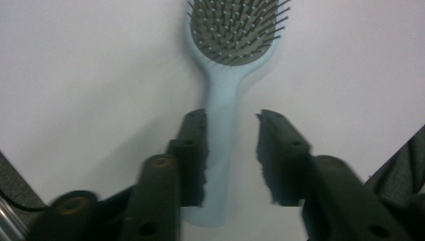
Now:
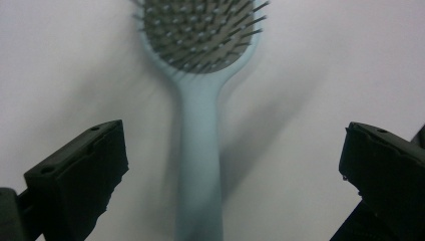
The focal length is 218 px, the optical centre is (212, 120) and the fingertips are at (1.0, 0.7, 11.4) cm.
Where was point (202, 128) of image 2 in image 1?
[223, 107]
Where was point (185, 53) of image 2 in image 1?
[219, 47]
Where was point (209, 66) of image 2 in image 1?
[236, 60]
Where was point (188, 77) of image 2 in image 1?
[218, 67]
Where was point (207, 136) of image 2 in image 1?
[227, 111]
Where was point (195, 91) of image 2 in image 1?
[222, 79]
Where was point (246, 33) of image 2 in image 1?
[267, 39]
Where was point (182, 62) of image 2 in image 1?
[216, 54]
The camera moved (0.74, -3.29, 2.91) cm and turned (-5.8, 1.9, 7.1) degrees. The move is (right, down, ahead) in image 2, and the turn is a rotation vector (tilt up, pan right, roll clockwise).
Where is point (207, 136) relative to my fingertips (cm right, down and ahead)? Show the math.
Same point in image 1: (227, 111)
Lens distortion: small
Corrected for the turn = (227, 111) rotated by (5.8, -1.9, -7.1) degrees = (217, 87)
Shift in y = 87 − 136 = -49 px
Pixels from centre = 87 − 120 = -33 px
Depth = (focal length × move down − pixels from centre × move ahead) / shift = (218 × (-3.29) − (-33) × 2.91) / (-49) = (-717.22 − (-96.03)) / (-49) = -621.19 / (-49) = 12.7 cm
Right of the camera = (x − centre x) × depth / focal length = (207 − 212) × 12.7 / 218 = -0.3 cm
Down from the camera = (y − centre y) × depth / focal length = (136 − 120) × 12.7 / 218 = 0.9 cm
From the fingertips = (right, down, depth) − fingertips = (-0.3, 0.9, 12.7) − (1.0, 0.7, 11.4) = (-1.3, 0.2, 1.3) cm
Between the fingers? maybe
